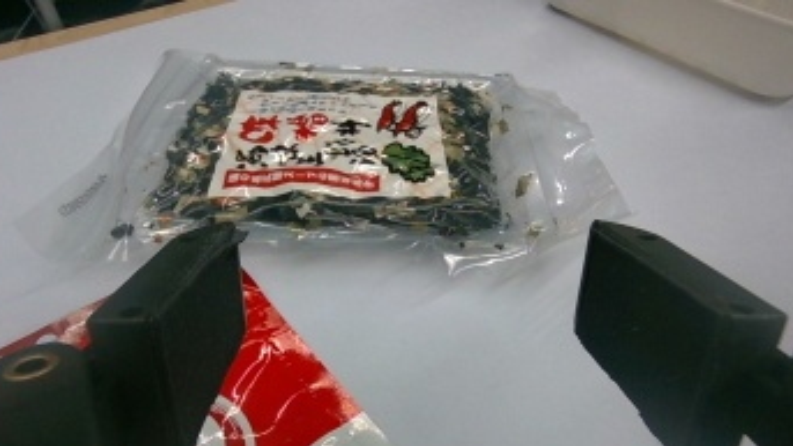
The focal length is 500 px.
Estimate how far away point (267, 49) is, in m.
0.372
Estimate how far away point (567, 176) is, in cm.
25.5
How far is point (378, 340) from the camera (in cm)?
21.0
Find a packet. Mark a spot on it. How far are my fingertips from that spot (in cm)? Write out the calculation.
Where the fingertips would meet: pixel (403, 256), depth ≈ 10.8 cm
Packet: pixel (438, 160), depth ≈ 26.5 cm
Forward = object depth - fingertip depth = 26.5 - 10.8 = 15.7 cm
Right of the fingertips ≈ 2.5 cm
Down from the fingertips ≈ -5.7 cm
Distance = √(forward² + right² + down²) = √(15.7² + 2.5² + (-5.7)²) = 16.9 cm
